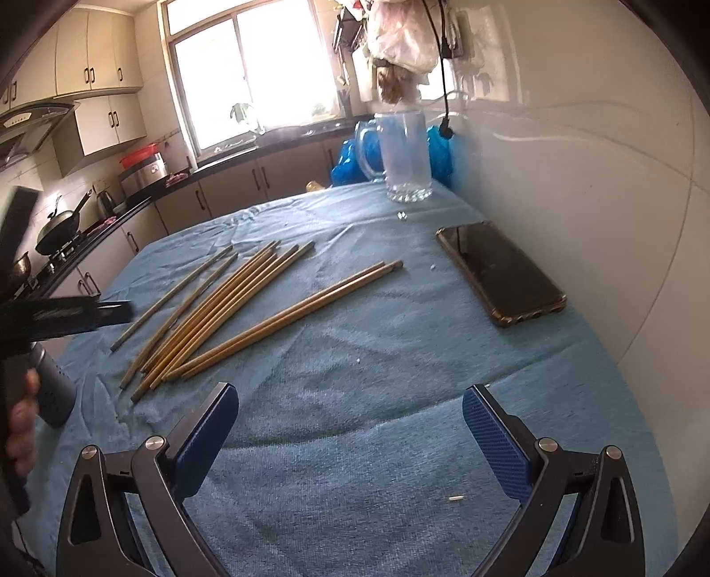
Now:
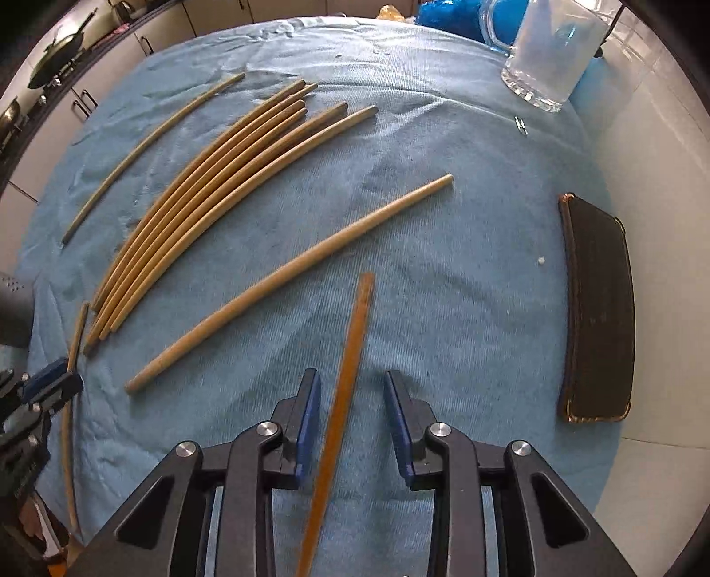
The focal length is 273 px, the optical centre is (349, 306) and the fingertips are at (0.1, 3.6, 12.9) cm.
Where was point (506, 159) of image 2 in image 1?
[396, 236]
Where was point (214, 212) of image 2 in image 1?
[235, 306]
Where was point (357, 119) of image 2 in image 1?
[305, 250]
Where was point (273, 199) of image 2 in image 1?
[268, 295]
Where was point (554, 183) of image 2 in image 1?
[432, 232]
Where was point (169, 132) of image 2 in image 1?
[191, 282]
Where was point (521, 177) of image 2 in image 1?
[407, 239]
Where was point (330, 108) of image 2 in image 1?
[289, 249]
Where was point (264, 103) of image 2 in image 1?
[251, 256]
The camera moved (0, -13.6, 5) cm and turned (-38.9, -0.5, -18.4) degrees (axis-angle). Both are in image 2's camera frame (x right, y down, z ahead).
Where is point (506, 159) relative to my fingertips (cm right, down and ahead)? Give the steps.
Match in image 1: (396, 236)
Lens distortion: too large to triangulate
Depth ≈ 15.2 cm
Right of the camera ≈ 11.3 cm
Down from the camera ≈ -10.6 cm
From the fingertips = (right, down, depth) - fingertips = (11.3, -10.6, 15.2) - (0.1, 3.6, 12.9) = (11.2, -14.2, 2.3) cm
Would the fingertips close on that exact spot? no
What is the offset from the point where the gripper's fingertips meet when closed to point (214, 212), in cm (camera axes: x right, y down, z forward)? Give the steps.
Match in image 1: (235, 306)
Lens distortion: noticeable, but triangulation still works here
Corrected for the turn = (235, 306) rotated by (38.9, 0.5, 18.4) degrees = (244, 34)
Parallax in y = 34 - 212 = -178 px
Pixels from centre = 34 - 306 = -272 px
Depth = (focal length * move down - pixels from centre * move ahead) / parallax = (273 * (-13.6) - (-272) * 5) / (-178) = (-3712.8 - (-1360)) / (-178) = -2352.8 / (-178) = 13.2 cm
Right of the camera ≈ -7.5 cm
Down from the camera ≈ -5.2 cm
From the fingertips = (right, down, depth) - fingertips = (-7.5, -5.2, 13.2) - (0.1, 3.6, 12.9) = (-7.6, -8.8, 0.3) cm
Would the fingertips close on that exact spot? no
